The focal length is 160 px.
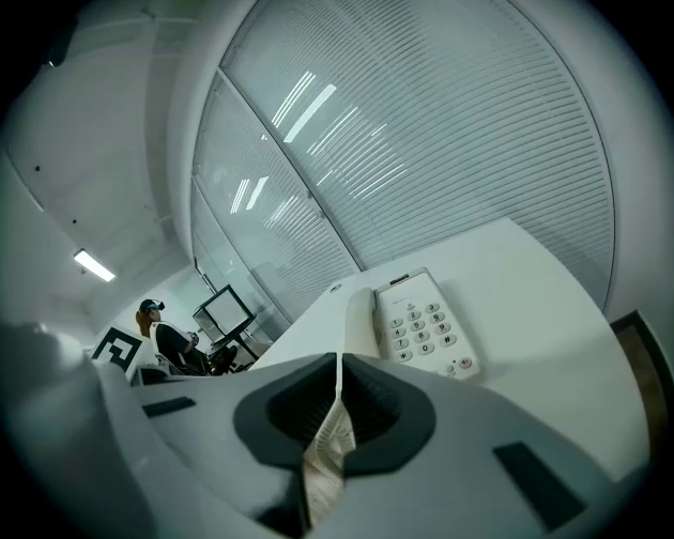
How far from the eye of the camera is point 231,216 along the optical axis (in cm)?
115.4

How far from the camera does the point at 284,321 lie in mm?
1604

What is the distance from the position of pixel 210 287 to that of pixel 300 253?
3.757 meters

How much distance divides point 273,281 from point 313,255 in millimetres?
606

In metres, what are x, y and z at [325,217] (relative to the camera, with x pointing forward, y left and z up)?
(0.695, 0.050, 0.230)

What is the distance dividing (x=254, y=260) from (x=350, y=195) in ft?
3.394

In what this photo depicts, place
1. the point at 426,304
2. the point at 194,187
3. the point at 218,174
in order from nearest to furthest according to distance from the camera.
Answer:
1. the point at 426,304
2. the point at 218,174
3. the point at 194,187

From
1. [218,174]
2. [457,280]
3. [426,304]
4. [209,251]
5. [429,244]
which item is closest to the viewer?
[426,304]

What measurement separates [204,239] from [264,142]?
188.2cm

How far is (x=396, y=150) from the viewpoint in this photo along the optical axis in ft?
1.467

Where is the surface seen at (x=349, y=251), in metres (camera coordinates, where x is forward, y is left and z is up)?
(0.731, -0.056, 0.080)

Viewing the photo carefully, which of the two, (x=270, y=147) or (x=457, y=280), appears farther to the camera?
(x=270, y=147)

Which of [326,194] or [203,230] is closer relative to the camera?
[326,194]

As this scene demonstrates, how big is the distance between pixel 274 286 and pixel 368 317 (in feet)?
3.982

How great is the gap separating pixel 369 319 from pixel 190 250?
389.1 centimetres

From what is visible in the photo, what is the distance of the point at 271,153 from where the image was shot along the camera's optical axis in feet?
2.208

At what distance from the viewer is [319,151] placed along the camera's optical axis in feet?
1.899

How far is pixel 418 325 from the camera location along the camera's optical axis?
205mm

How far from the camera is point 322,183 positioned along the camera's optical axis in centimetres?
65.1

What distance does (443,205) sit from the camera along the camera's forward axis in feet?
1.511

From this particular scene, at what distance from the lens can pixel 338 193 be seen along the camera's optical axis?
63.8cm

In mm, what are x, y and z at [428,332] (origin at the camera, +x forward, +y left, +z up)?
(189, -121, -83)
